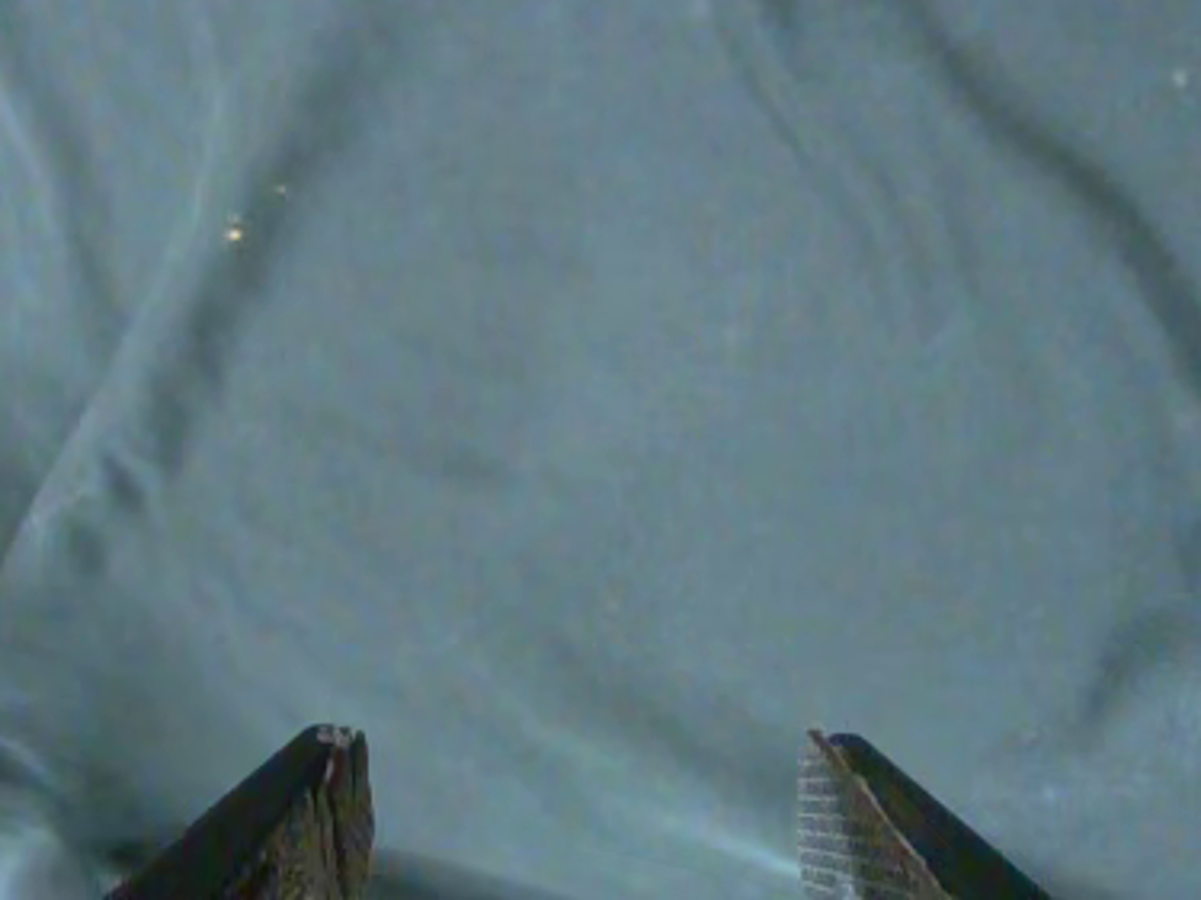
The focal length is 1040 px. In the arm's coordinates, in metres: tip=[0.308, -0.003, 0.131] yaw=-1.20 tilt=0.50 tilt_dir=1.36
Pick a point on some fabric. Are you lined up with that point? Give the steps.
Fabric: pixel (568, 302)
Spot straight below the gripper: (863, 461)
Error right in the image ≈ -0.070 m
Error up in the image ≈ 0.032 m
Image right, in the arm's axes = (cos(yaw), sin(yaw)) = (cos(-1.20), sin(-1.20)) = (0.362, -0.932)
Image up, in the arm's axes = (-sin(yaw), cos(yaw)) = (0.932, 0.362)
Move = error right · image right + error up · image up = -0.070 · (0.362, -0.932) + 0.032 · (0.932, 0.362) = (0.004, 0.077) m
Goal = tip + move = (0.308, -0.003) + (0.004, 0.077) = (0.312, 0.074) m
Distance to move = √(0.004² + 0.077²) = 0.077 m
Lined up (within 0.02 m)? 0.077 ≥ 0.02, so no
